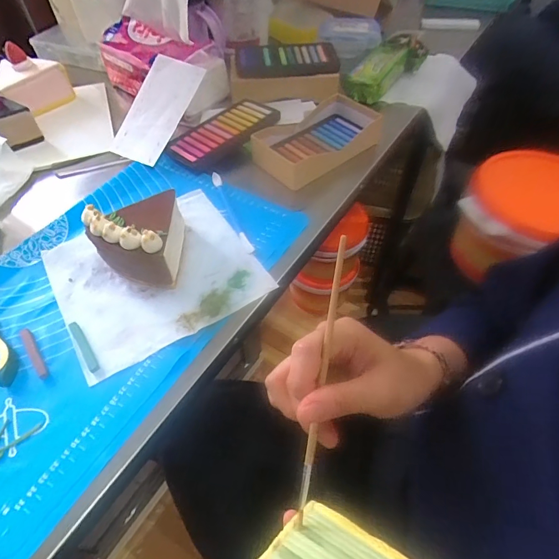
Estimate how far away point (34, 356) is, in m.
0.344
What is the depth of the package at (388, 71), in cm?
62.5
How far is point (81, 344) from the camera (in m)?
0.351
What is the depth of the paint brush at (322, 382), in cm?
21.8
